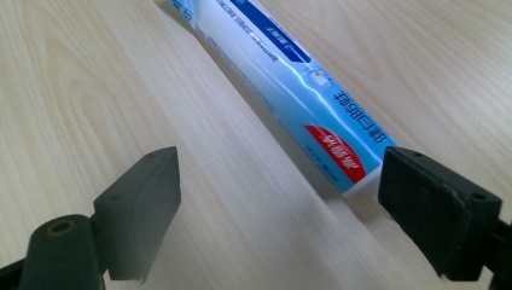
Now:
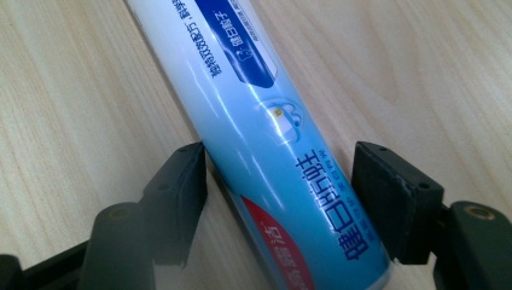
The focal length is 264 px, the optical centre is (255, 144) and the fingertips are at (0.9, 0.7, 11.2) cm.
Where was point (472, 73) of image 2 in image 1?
[426, 59]
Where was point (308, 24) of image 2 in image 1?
[315, 39]
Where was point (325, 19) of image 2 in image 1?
[326, 35]
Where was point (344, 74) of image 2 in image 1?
[344, 65]
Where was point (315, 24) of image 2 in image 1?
[320, 39]
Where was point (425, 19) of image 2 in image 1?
[389, 30]
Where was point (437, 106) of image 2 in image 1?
[409, 81]
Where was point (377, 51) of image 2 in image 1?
[362, 51]
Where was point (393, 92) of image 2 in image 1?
[377, 74]
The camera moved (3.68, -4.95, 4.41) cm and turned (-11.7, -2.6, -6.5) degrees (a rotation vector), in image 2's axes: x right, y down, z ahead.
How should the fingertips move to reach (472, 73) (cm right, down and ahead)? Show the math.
In image 1: (426, 59)
Lens distortion: small
Without the rotation = (426, 59) rotated by (11.7, 2.6, 6.5) degrees = (473, 14)
Disparity in y = 14 - 73 = -59 px
Pixels from centre = 14 - 144 = -130 px
Depth = (focal length * move down - pixels from centre * move ahead) / disparity = (264 * (-4.95) - (-130) * 4.41) / (-59) = (-1306.8 - (-573.3)) / (-59) = -733.5 / (-59) = 12.4 cm
Right of the camera = (x - centre x) * depth / focal length = (472 - 255) * 12.4 / 264 = 10.2 cm
Down from the camera = (y - centre y) * depth / focal length = (73 - 144) * 12.4 / 264 = -3.3 cm
From the fingertips = (right, down, depth) - fingertips = (10.2, -3.3, 12.4) - (0.9, 0.7, 11.2) = (9.3, -4.0, 1.2) cm
Between the fingers? no
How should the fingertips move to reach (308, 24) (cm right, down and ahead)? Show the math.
In image 1: (315, 39)
Lens distortion: small
Without the rotation = (315, 39) rotated by (11.7, 2.6, 6.5) degrees = (351, -22)
Disparity in y = -22 - 24 = -46 px
Pixels from centre = -22 - 144 = -166 px
Depth = (focal length * move down - pixels from centre * move ahead) / disparity = (264 * (-4.95) - (-166) * 4.41) / (-46) = (-1306.8 - (-732.06)) / (-46) = -574.74 / (-46) = 12.5 cm
Right of the camera = (x - centre x) * depth / focal length = (308 - 255) * 12.5 / 264 = 2.5 cm
Down from the camera = (y - centre y) * depth / focal length = (24 - 144) * 12.5 / 264 = -5.7 cm
From the fingertips = (right, down, depth) - fingertips = (2.5, -5.7, 12.5) - (0.9, 0.7, 11.2) = (1.6, -6.4, 1.3) cm
Between the fingers? no
